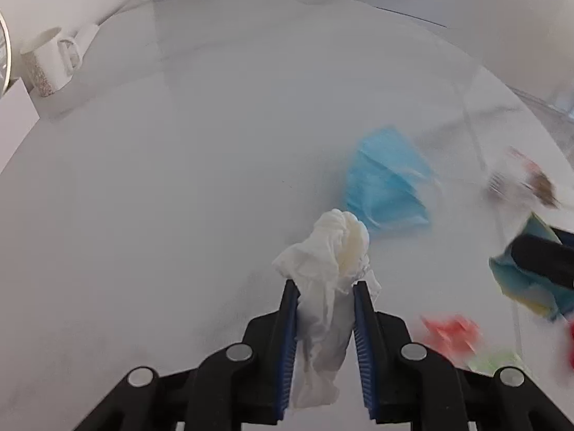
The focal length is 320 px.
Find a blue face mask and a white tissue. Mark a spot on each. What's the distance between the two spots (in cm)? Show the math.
Blue face mask: pixel (386, 173), depth ≈ 27.9 cm
White tissue: pixel (325, 264), depth ≈ 9.8 cm
Difference in the image plane ≈ 7.9 cm
Depth difference = 27.9 − 9.8 = 18.1 cm
Total distance = √(difference in the image plane² + depth difference²) = √(7.9² + 18.1²) = 19.7 cm
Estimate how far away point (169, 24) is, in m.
0.516
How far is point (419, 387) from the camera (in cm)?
6.3
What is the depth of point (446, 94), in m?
0.481
